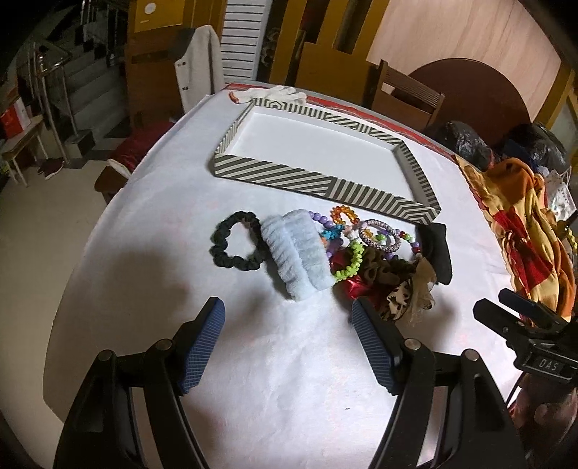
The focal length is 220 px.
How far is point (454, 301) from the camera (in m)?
0.25
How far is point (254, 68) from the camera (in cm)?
87.1
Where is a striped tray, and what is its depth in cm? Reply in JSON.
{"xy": [229, 166], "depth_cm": 25.7}
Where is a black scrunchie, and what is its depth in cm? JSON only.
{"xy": [221, 259], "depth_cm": 21.1}
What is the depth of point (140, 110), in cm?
74.1
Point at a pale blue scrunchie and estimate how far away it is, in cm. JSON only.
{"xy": [292, 236], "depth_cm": 20.0}
